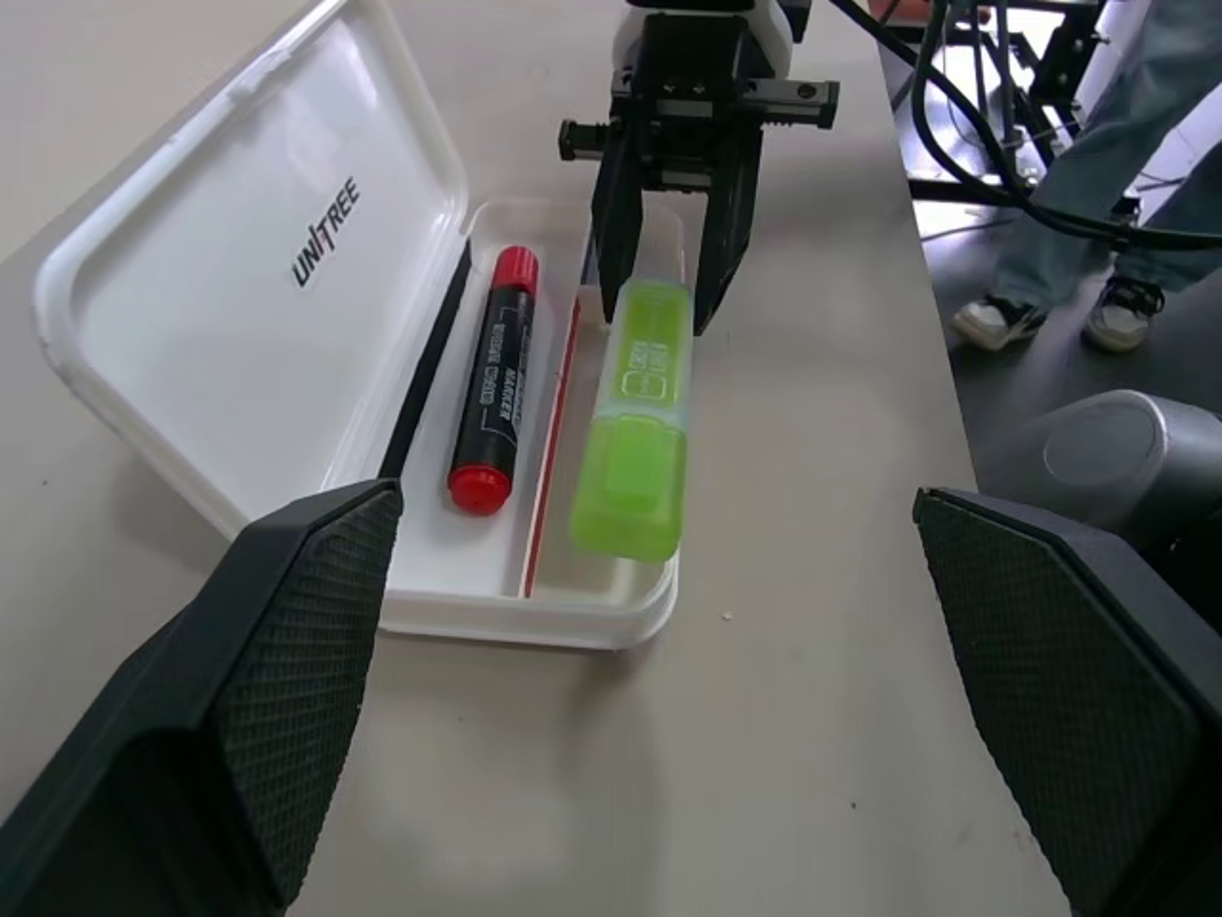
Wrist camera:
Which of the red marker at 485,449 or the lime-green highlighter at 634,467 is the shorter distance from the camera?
lime-green highlighter
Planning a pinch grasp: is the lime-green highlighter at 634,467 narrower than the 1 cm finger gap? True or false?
False
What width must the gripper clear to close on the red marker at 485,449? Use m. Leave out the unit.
0.017
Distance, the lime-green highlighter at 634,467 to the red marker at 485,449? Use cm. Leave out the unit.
6.8
